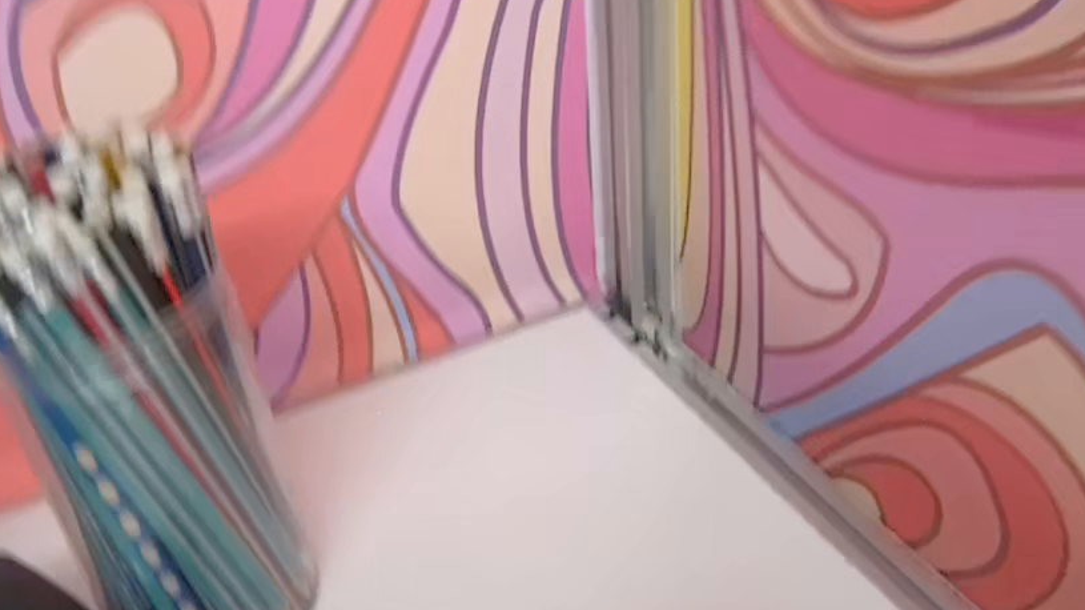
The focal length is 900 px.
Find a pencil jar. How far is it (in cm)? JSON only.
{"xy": [72, 229], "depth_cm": 25.8}
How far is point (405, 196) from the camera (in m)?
0.50
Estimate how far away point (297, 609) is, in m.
0.35
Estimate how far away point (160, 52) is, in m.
0.43
